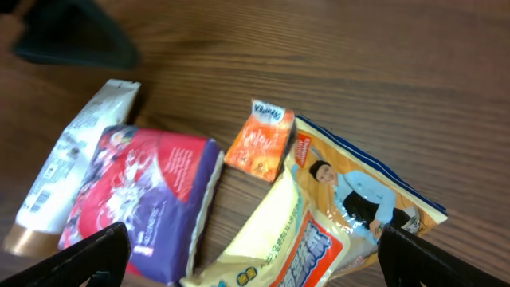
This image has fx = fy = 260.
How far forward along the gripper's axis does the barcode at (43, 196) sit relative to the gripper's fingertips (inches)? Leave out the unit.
5.8

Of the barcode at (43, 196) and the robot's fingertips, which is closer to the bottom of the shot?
the robot's fingertips

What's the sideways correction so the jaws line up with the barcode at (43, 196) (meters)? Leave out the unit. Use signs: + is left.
0.219

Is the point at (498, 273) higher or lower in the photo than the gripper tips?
lower

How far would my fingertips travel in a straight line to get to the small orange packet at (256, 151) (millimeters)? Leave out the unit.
161

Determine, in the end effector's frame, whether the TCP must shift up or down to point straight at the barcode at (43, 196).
down

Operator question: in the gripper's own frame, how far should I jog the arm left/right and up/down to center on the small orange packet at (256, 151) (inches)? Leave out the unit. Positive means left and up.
[-0.1, -1.7]

